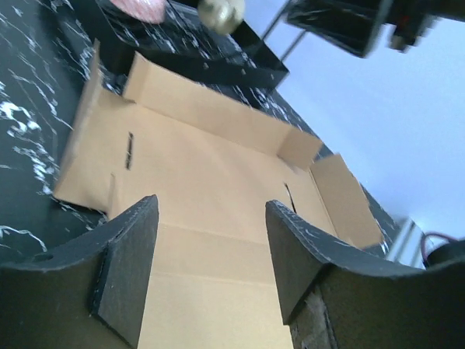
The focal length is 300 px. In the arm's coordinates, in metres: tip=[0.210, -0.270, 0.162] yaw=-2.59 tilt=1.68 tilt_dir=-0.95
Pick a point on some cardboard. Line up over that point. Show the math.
Cardboard: at (173, 139)
Spot straight below the gripper: (115, 315)
Gap right in the image ≈ 0.019 m
Gap up in the image ≈ 0.236 m
Image right, in the arm's axes = (cos(yaw), sin(yaw)) = (cos(-2.59), sin(-2.59)) = (-0.852, -0.524)
Image up, in the arm's axes = (-sin(yaw), cos(yaw)) = (0.524, -0.852)
Move = gap right · image right + gap up · image up = 0.019 · (-0.852, -0.524) + 0.236 · (0.524, -0.852) = (0.107, -0.211) m
Target = tip + move = (0.210, -0.270) + (0.107, -0.211) = (0.317, -0.481) m
Distance to move = √(0.107² + (-0.211)²) = 0.237 m
Lined up to begin with (within 0.02 m)? 0.237 ≥ 0.02, so no
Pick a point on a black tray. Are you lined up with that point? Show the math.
Black tray: at (224, 64)
Spot straight below the gripper: (115, 315)
Gap right in the image ≈ 0.058 m
Gap up in the image ≈ 0.390 m
Image right, in the arm's axes = (cos(yaw), sin(yaw)) = (cos(-2.59), sin(-2.59)) = (-0.852, -0.524)
Image up, in the arm's axes = (-sin(yaw), cos(yaw)) = (0.524, -0.852)
Move = gap right · image right + gap up · image up = 0.058 · (-0.852, -0.524) + 0.390 · (0.524, -0.852) = (0.155, -0.363) m
Target = tip + move = (0.210, -0.270) + (0.155, -0.363) = (0.365, -0.633) m
Distance to move = √(0.155² + (-0.363)²) = 0.395 m
Lined up (within 0.02 m)? 0.395 ≥ 0.02, so no
